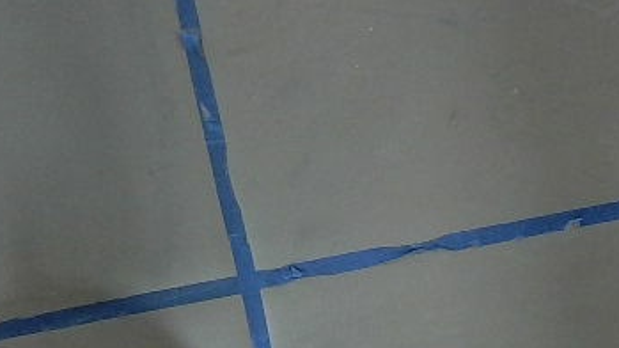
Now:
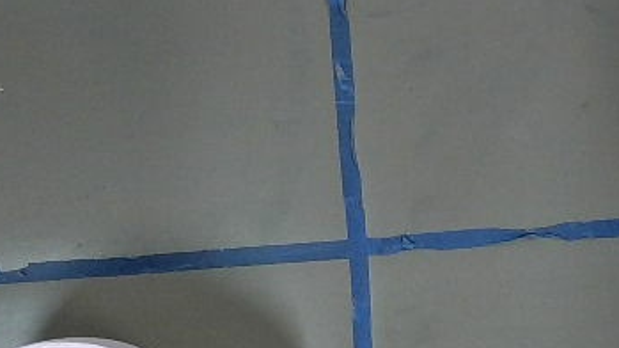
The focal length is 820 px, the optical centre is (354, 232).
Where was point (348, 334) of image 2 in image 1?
out of view
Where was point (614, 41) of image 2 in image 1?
[473, 50]
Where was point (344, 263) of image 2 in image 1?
[237, 299]
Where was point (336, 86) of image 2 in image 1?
[204, 127]
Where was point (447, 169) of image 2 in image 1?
[326, 195]
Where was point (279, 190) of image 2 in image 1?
[162, 235]
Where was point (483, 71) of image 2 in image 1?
[347, 95]
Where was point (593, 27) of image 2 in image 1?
[450, 38]
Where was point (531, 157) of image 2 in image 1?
[406, 173]
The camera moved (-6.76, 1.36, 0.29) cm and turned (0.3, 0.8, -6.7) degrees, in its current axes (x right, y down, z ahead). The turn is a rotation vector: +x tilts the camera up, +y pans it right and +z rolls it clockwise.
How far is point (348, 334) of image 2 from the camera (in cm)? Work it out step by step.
Same point in image 1: out of view, so can't triangulate
Estimated depth ≈ 44.3 cm
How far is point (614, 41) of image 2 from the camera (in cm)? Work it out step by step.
Same point in image 1: (473, 50)
Lens distortion: small
Corrected for the turn = (473, 50) rotated by (-0.3, -0.8, 6.7) degrees = (481, 69)
Shift in x = 481 − 614 = -133 px
Pixels from centre = 481 − 354 = 127 px
Depth = (focal length × move right − pixels from centre × move ahead) / shift = (820 × (-6.76) − 127 × 0.29) / (-133) = (-5543.2 − 36.83) / (-133) = -5580.03 / (-133) = 42.0 cm
